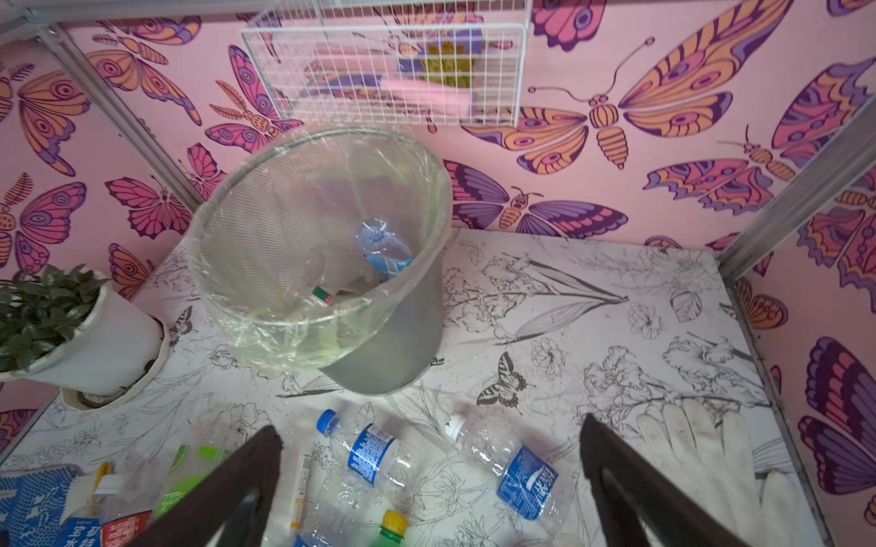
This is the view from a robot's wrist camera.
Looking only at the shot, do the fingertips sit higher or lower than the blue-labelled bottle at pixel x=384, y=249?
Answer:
The fingertips are lower in the shot.
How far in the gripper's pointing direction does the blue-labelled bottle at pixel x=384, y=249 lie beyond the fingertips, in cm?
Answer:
Around 32.7 centimetres to go.
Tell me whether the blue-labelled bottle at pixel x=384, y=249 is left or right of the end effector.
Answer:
Left, that's it.
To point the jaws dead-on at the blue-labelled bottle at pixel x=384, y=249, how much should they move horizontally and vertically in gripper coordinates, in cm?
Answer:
Go 6.6 centimetres left and 8.0 centimetres down.
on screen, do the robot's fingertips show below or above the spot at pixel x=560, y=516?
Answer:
In the image, the robot's fingertips are above the spot at pixel x=560, y=516.
